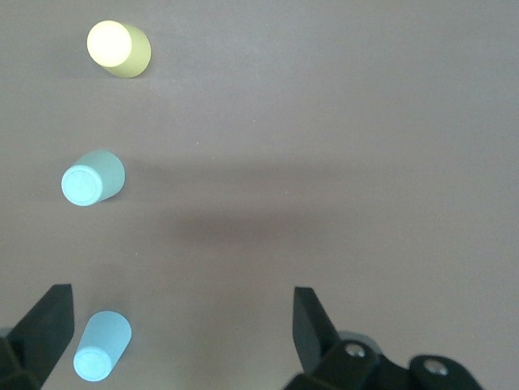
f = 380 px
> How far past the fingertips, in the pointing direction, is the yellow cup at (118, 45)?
326mm
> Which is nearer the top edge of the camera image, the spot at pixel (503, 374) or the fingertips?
The fingertips
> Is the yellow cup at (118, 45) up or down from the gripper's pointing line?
Up
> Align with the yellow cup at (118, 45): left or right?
Left
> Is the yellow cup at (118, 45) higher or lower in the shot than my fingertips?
Higher
